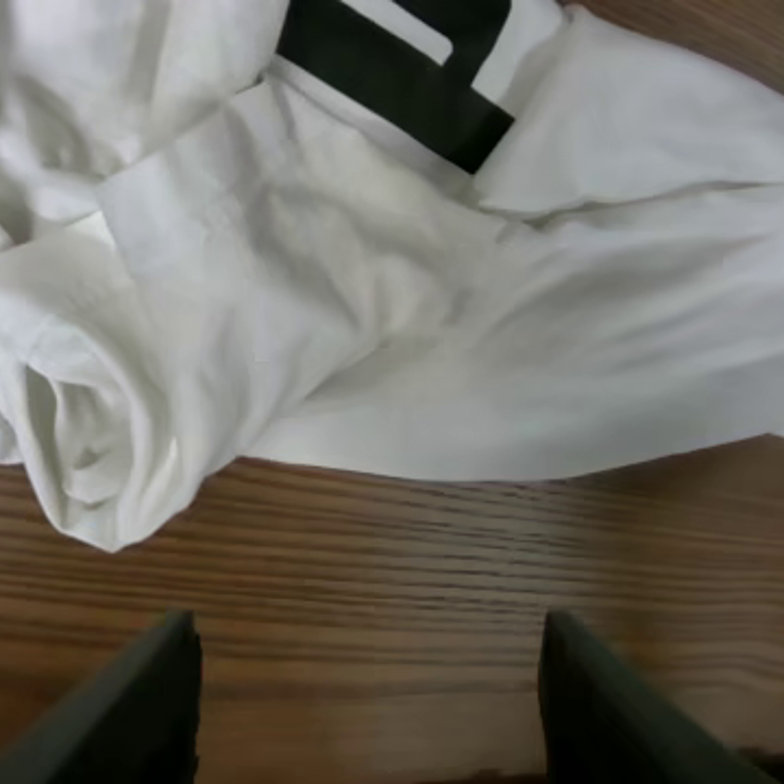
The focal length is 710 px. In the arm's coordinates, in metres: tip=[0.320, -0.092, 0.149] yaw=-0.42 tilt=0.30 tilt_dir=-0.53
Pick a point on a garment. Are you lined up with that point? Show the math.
Garment: at (184, 268)
Going straight down, the gripper lands at: (256, 339)
Gap right in the picture ≈ -0.016 m
Gap up in the picture ≈ 0.023 m
Picture right, in the arm's axes = (cos(yaw), sin(yaw)) = (cos(-0.42), sin(-0.42)) = (0.913, -0.408)
Picture up, in the arm's axes = (-sin(yaw), cos(yaw)) = (0.408, 0.913)
Move = gap right * picture right + gap up * picture up = -0.016 * (0.913, -0.408) + 0.023 * (0.408, 0.913) = (-0.005, 0.028) m
Goal = tip + move = (0.320, -0.092) + (-0.005, 0.028) = (0.315, -0.064) m
Distance to move = sqrt((-0.005)^2 + 0.028^2) = 0.028 m
Lined up (within 0.02 m)? 0.028 >= 0.02, so no
